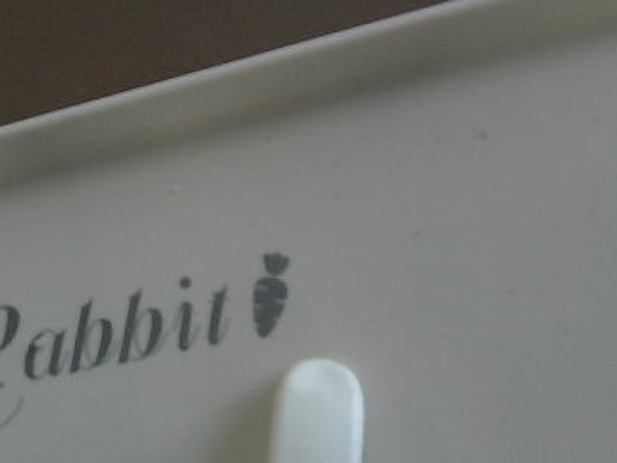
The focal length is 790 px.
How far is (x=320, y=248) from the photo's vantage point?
16.2 centimetres

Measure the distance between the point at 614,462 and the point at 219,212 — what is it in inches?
3.50

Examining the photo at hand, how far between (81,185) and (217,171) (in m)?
0.031

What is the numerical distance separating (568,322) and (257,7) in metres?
0.089

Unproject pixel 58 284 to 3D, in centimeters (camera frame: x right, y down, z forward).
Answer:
(-5.5, 1.2, 16.8)

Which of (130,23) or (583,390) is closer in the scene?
(583,390)

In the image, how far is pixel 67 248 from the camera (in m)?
0.169

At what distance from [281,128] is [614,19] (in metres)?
0.066

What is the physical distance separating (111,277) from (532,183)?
0.087 meters

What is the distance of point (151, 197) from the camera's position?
0.167 m

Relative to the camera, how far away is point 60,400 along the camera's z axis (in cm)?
16.6

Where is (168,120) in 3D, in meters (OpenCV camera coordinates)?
(-0.029, -0.023, 0.164)

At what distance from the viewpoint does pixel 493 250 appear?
157 millimetres

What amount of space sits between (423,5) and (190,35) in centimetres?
4.9

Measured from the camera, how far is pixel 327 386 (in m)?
0.153

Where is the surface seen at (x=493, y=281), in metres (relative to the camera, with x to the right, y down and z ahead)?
(0.035, 0.010, 0.157)

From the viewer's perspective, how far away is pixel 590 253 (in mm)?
155

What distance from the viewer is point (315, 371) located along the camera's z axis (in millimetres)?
155

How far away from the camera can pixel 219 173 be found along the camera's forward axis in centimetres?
16.6
